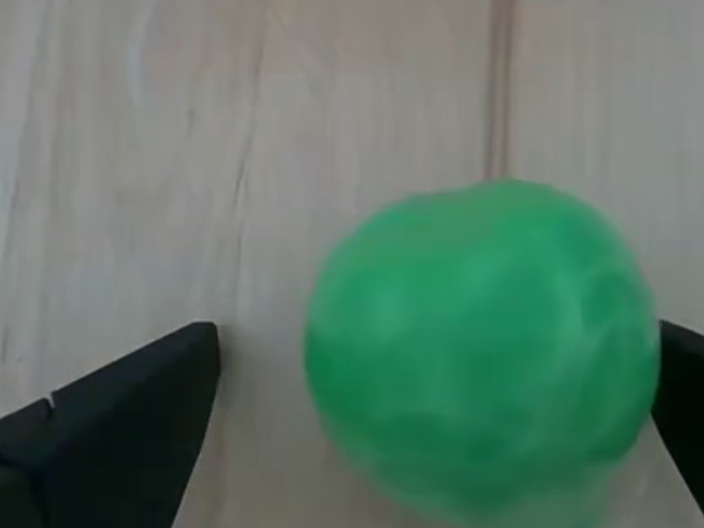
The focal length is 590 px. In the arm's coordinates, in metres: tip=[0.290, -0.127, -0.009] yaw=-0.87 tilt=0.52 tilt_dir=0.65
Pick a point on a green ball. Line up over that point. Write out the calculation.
Green ball: pixel (481, 361)
Where the gripper would land: (434, 353)
Gap right in the picture ≈ 0.003 m
Gap up in the picture ≈ -0.001 m
Picture right, in the arm's axes = (cos(yaw), sin(yaw)) = (cos(-0.87), sin(-0.87)) = (0.645, -0.764)
Picture up, in the arm's axes = (-sin(yaw), cos(yaw)) = (0.764, 0.645)
Move = gap right × picture right + gap up × picture up = 0.003 × (0.645, -0.764) + (-0.001) × (0.764, 0.645) = (0.001, -0.003) m
Goal = tip + move = (0.290, -0.127) + (0.001, -0.003) = (0.291, -0.130) m
Length of the move = √(0.001² + (-0.003)²) = 0.003 m
Lined up before the move (within 0.02 m)? 0.003 < 0.02, so yes
